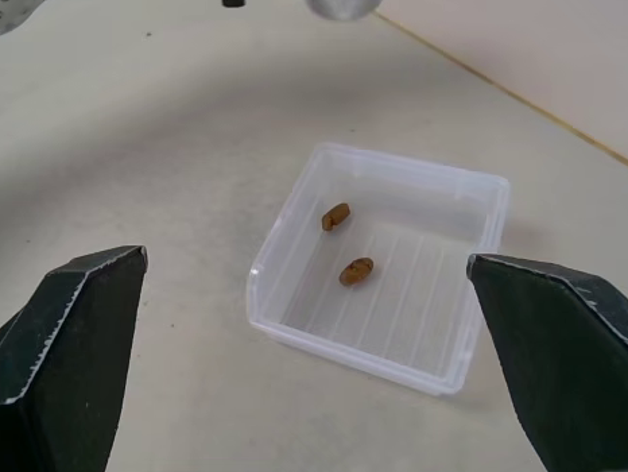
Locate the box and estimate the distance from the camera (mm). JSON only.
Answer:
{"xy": [365, 356], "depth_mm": 254}

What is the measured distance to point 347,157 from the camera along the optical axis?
0.988 ft

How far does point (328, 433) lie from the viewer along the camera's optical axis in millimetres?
243

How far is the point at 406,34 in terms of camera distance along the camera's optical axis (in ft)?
1.278

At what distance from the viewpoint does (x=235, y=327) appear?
0.275m

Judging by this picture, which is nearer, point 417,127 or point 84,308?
point 84,308

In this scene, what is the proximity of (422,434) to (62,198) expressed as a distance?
25.4cm

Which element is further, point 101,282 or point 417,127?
point 417,127

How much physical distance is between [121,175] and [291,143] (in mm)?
113

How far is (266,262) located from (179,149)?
4.92 inches

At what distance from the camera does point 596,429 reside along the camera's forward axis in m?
0.075

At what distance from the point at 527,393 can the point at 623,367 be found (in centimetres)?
2.3

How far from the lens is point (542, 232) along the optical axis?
0.287 meters

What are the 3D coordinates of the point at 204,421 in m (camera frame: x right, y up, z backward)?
(-0.052, -0.087, -0.250)

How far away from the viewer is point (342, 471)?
0.234 metres

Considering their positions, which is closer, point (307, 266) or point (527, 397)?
point (527, 397)

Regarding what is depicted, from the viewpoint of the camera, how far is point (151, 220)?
12.44 inches

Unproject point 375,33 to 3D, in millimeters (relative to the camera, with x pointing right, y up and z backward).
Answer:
(45, 151, -394)
